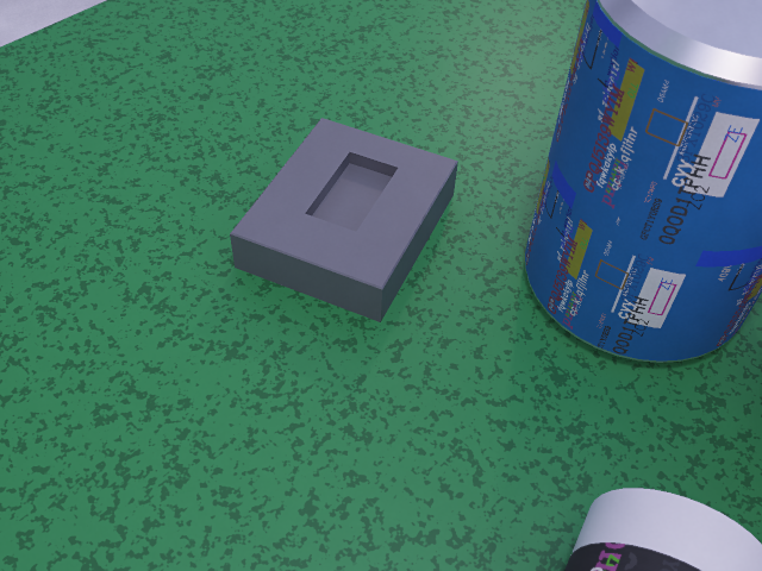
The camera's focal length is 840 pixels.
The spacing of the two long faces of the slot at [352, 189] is 1.9 centimeters.
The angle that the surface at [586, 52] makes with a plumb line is 0°.
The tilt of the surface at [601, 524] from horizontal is 59°.
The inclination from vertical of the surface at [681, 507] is 76°.
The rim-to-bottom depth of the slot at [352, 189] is 0.5 centimeters.
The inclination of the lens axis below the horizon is 50°.
